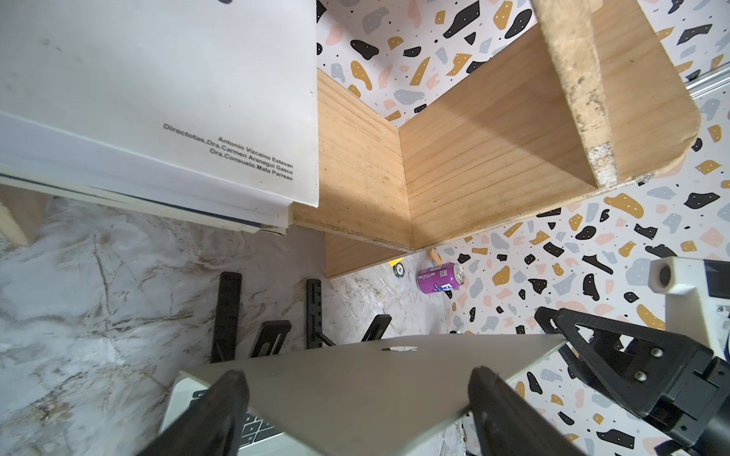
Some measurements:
Fingertips to the spot at column 314, row 308, what's the distance in metres? Answer: 0.38
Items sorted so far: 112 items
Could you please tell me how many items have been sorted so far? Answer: 112 items
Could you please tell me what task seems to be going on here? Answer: A gripper seems to be holding a flat grey object, perhaps to move it to or from the wooden shelf.
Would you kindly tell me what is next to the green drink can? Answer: The drink can is actually purple, and a wooden shelf unit is near it.
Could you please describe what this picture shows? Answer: A gripper holds a flat grey object above a marbled surface, with a wooden shelf, a thick white book, a drink can, black supports and another robot arm against a terrazzo-patterned background.
